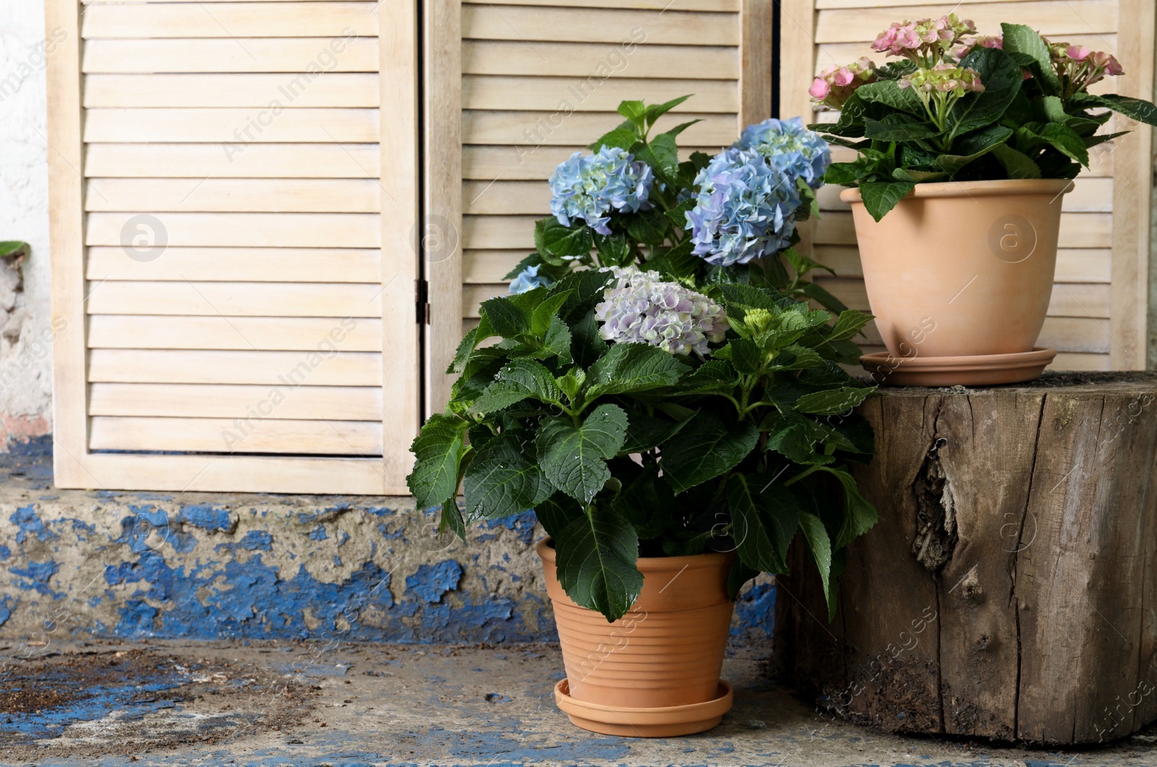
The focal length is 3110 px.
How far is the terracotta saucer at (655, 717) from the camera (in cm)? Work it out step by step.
Edge pixels: (555, 702), (733, 703)
Physical span ≈ 17.5 cm
Apparent span = √((733 − 555)² + (703 − 702)²) = 178 px
Distance = focal length × physical span / apparent span = 3110 × 17.5 / 178 = 305.8 cm
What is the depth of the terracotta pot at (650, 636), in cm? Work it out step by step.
Edge pixels: (552, 607), (733, 607)
Physical span ≈ 17.8 cm
Apparent span = 733 − 552 = 181 px
Distance = focal length × physical span / apparent span = 3110 × 17.8 / 181 = 305.8 cm
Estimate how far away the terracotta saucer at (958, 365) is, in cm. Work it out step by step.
Edge pixels: (864, 368), (1051, 363)
Physical span ≈ 18.8 cm
Apparent span = √((1051 − 864)² + (368 − 363)²) = 187 px
Distance = focal length × physical span / apparent span = 3110 × 18.8 / 187 = 312.7 cm
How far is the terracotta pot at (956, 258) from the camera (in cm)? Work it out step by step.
Edge pixels: (842, 191), (1069, 191)
Physical span ≈ 22.7 cm
Apparent span = 1069 − 842 = 227 px
Distance = focal length × physical span / apparent span = 3110 × 22.7 / 227 = 311.0 cm
